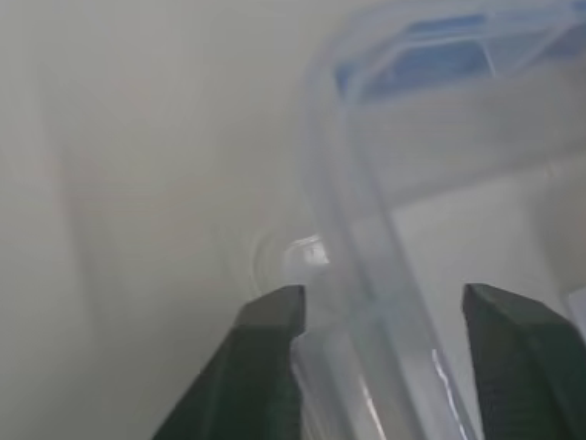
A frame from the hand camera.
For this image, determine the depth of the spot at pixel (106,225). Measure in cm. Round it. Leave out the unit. 12
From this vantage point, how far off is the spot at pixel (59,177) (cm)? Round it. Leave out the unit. 12
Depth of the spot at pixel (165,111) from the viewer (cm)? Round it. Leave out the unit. 13
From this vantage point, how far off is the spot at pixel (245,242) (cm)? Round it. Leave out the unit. 12
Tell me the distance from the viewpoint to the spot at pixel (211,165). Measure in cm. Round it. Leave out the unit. 12
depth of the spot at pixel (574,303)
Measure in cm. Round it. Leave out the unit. 16
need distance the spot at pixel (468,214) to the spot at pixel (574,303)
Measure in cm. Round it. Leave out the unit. 4
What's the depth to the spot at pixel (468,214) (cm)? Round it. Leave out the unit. 15
